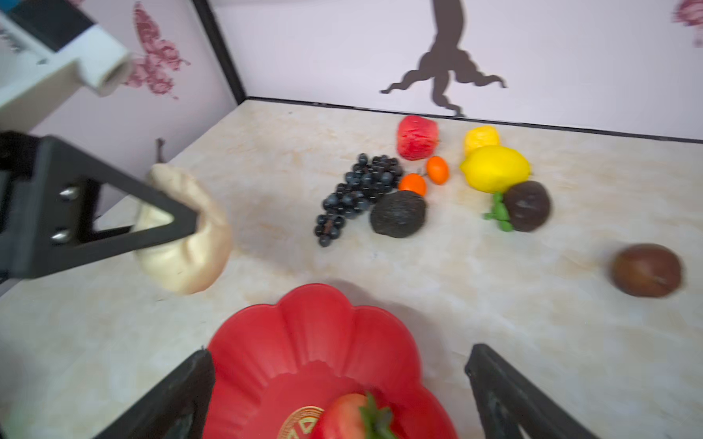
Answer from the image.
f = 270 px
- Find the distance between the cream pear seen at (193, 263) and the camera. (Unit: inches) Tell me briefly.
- Close to 7 inches.
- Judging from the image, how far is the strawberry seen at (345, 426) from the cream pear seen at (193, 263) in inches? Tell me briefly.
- 6 inches
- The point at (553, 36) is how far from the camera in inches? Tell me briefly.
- The camera is 17 inches from the point at (553, 36).
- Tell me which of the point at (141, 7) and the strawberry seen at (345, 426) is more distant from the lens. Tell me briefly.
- The point at (141, 7) sits farther back.
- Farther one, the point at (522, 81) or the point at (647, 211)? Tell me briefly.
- The point at (522, 81) lies farther out.
